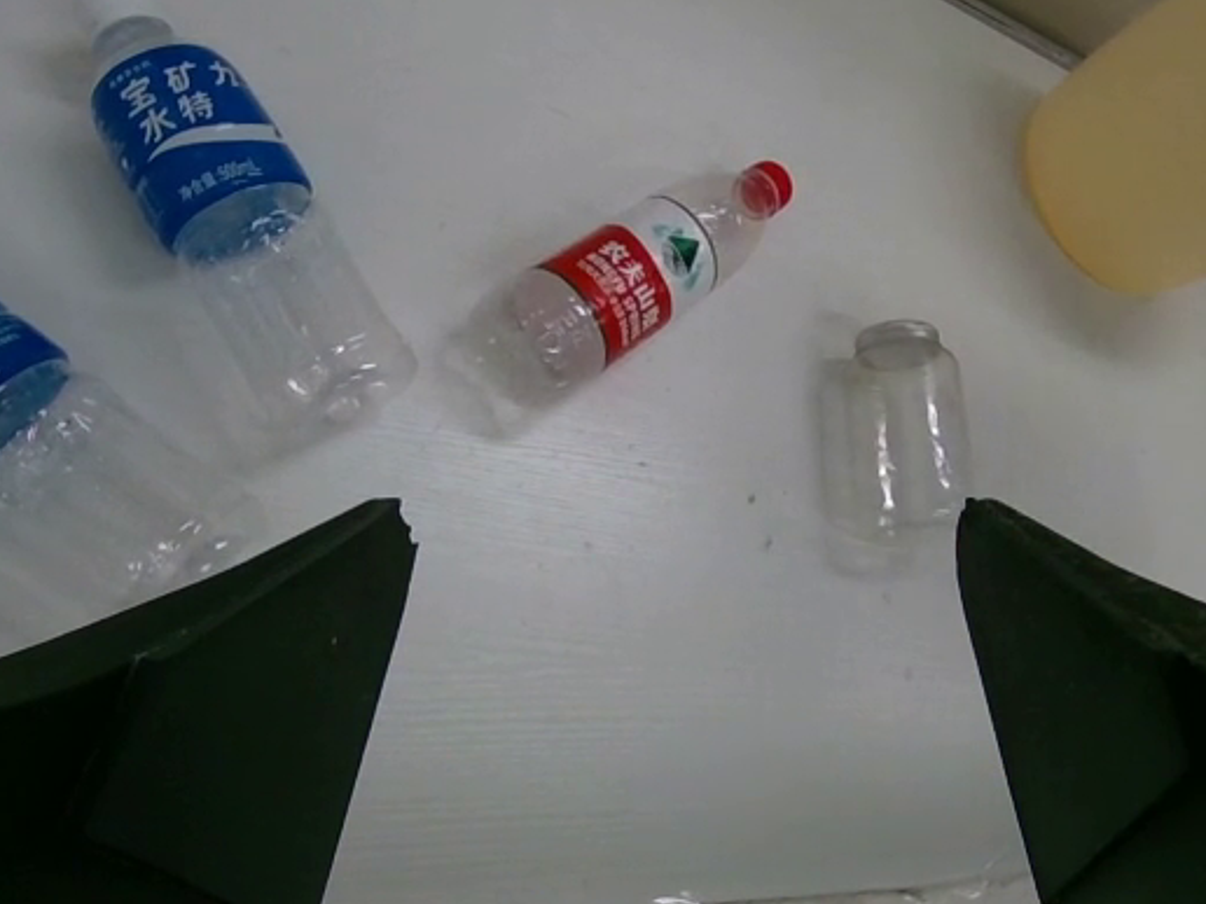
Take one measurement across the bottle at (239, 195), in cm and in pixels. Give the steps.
Actual size ≈ 6.4 cm
Opposite edges: (161, 242), (298, 161)
Apparent size = √((298 − 161)² + (242 − 161)²) = 159 px
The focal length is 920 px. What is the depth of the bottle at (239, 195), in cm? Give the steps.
Distance from the camera = focal length × actual size / apparent size = 920 × 6.4 / 159 = 37.0 cm
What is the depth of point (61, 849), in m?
0.07
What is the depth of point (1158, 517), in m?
0.72
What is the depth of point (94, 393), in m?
0.36
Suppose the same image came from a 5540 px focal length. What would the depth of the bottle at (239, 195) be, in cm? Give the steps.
Distance from the camera = focal length × actual size / apparent size = 5540 × 6.4 / 159 = 223.0 cm
